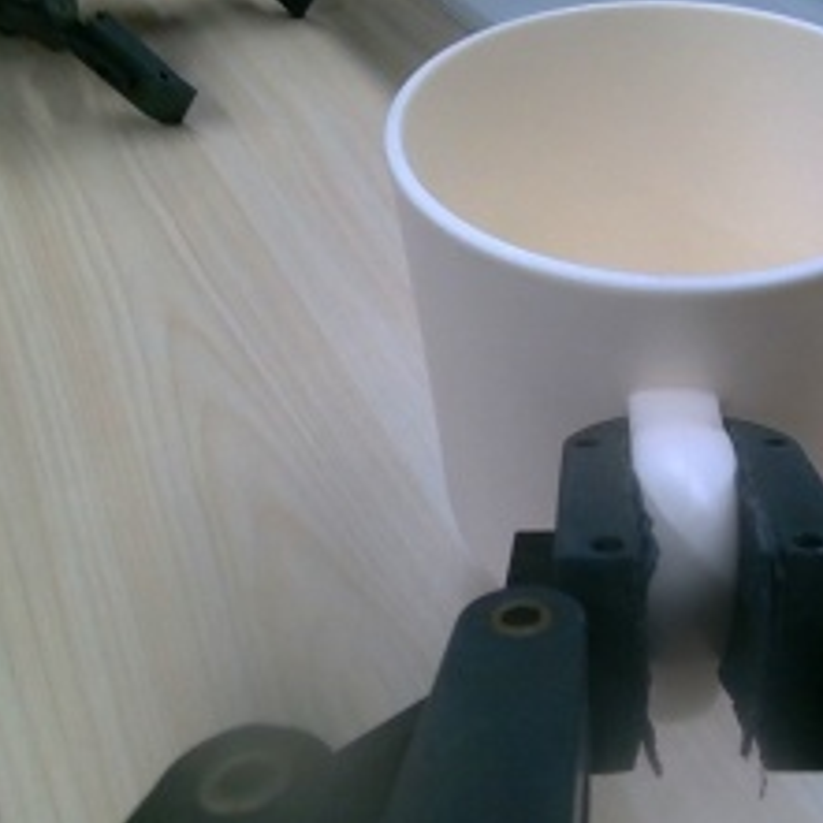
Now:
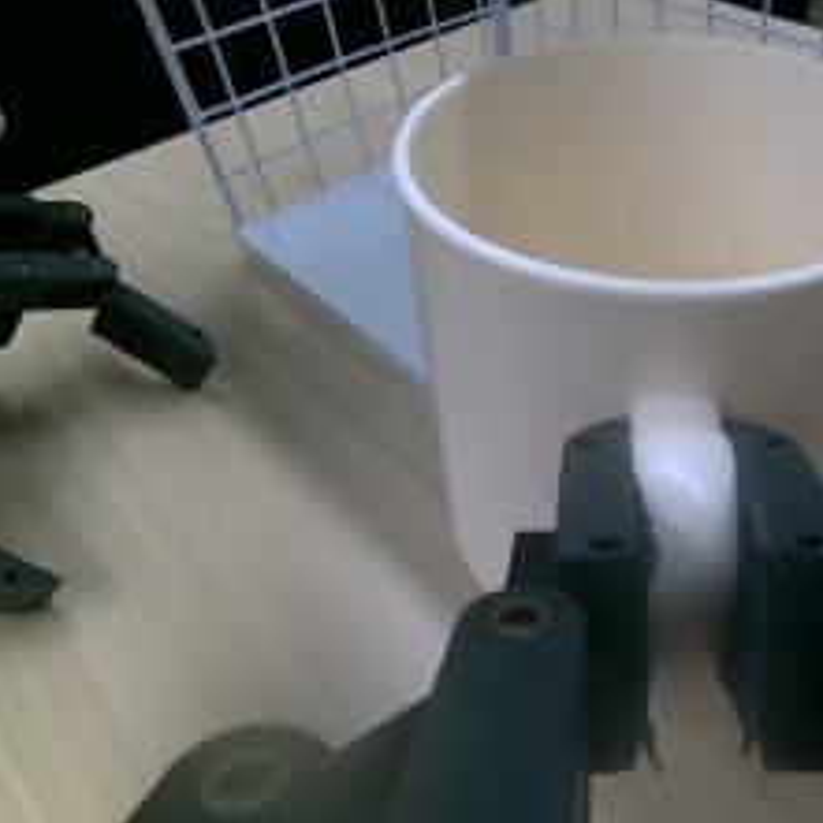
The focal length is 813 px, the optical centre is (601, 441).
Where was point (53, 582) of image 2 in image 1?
[190, 92]
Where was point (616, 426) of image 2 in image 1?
moved
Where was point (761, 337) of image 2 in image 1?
moved
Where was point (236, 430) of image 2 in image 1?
[328, 44]
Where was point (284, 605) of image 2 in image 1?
[350, 141]
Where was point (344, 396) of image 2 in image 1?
[414, 32]
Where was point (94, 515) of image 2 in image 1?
[218, 81]
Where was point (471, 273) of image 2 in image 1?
moved
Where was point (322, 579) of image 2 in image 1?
[379, 130]
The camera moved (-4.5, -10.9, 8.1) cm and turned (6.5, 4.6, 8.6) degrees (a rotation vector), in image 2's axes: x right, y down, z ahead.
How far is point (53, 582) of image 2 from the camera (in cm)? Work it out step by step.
Same point in image 1: (190, 92)
Lens distortion: small
Without the rotation = (190, 92) rotated by (-6.5, -4.6, -8.6) degrees = (80, 252)
Shift in y = 252 − 582 = -330 px
Pixels from centre = 252 − 441 = -189 px
Depth = (focal length × move down − pixels from centre × move ahead) ÷ shift = (813 × (-10.9) − (-189) × 8.1) ÷ (-330) = (-8861.7 − (-1530.9)) ÷ (-330) = -7330.8 ÷ (-330) = 22.2 cm
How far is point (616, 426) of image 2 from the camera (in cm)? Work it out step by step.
Same point in image 1: it moved, so can't triangulate
Estimated depth ≈ 10.5 cm
